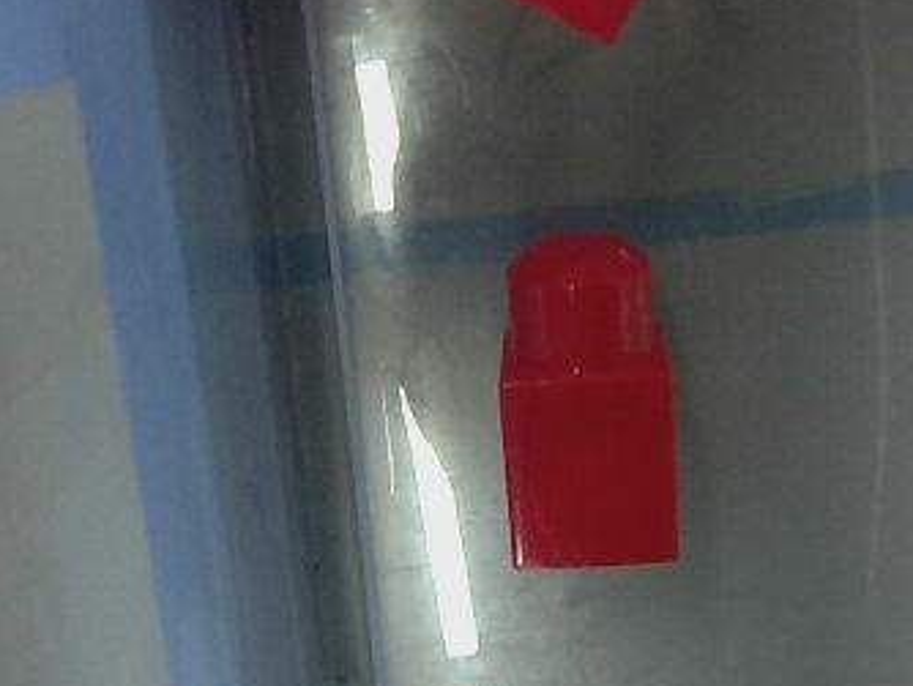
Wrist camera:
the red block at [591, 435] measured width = 1 inch.
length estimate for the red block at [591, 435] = 2 inches.
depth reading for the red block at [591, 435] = 9 inches.
